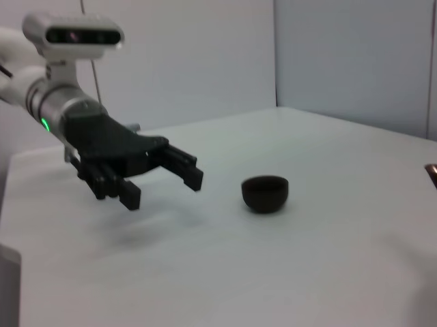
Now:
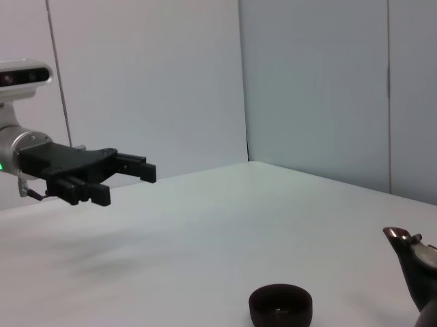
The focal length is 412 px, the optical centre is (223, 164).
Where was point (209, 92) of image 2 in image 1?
[238, 33]
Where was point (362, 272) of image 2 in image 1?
[393, 214]
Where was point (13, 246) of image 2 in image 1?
[46, 184]
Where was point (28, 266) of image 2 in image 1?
[60, 202]
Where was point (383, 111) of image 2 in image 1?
[424, 49]
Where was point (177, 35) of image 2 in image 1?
out of view
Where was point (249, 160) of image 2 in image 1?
[278, 105]
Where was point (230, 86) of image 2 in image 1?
[259, 26]
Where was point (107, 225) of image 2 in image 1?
hidden
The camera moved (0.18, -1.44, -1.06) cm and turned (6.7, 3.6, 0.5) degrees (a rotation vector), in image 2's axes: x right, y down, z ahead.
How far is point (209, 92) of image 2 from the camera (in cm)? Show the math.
Same point in image 1: (238, 33)
Lens distortion: small
Without the rotation = (238, 33) rotated by (-6.7, -3.6, -0.5) degrees = (211, 84)
Disparity in y = 84 - 92 = -8 px, too small to triangulate
Depth ≈ 91.8 cm
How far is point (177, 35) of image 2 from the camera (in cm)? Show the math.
Same point in image 1: out of view, so can't triangulate
Depth ≈ 85.5 cm
